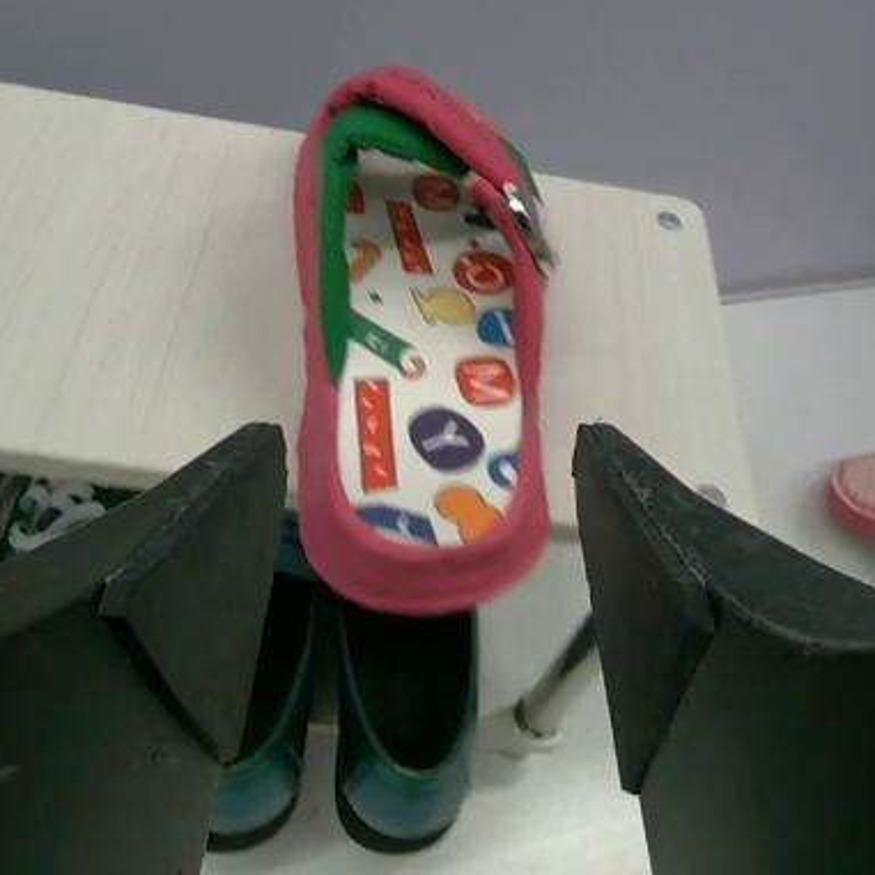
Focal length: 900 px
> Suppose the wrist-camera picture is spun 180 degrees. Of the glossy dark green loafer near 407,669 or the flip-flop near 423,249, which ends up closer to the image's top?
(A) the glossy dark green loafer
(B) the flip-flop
A
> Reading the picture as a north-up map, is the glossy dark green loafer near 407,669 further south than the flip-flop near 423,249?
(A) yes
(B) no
A
